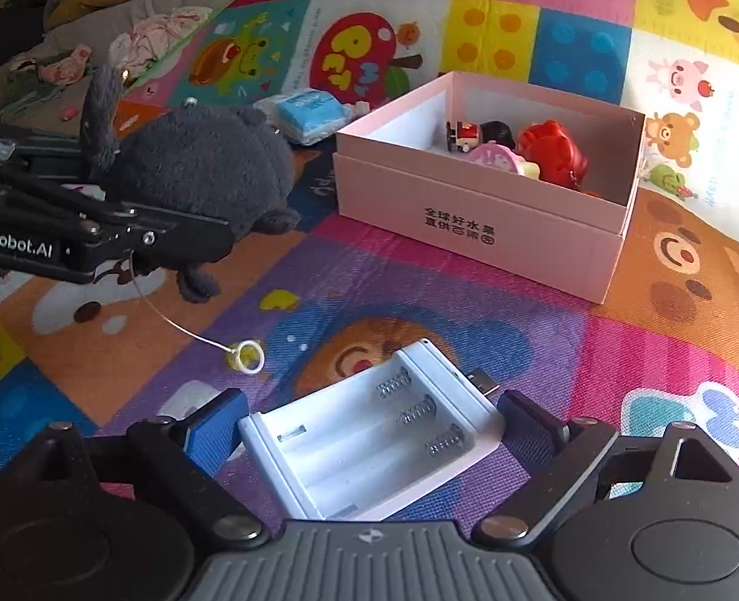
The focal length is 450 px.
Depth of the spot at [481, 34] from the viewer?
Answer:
Around 41.0 cm.
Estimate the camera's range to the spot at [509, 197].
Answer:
Around 24.5 cm.
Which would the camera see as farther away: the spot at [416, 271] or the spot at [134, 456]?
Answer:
The spot at [416, 271].
